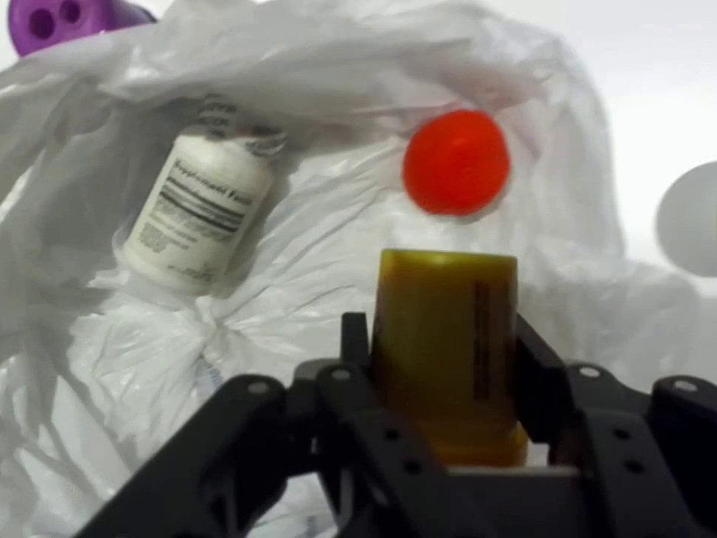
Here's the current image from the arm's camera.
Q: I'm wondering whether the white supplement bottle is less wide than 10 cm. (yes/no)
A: yes
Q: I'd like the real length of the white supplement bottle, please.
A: 6.9 cm
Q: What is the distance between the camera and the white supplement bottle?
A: 22.7 cm
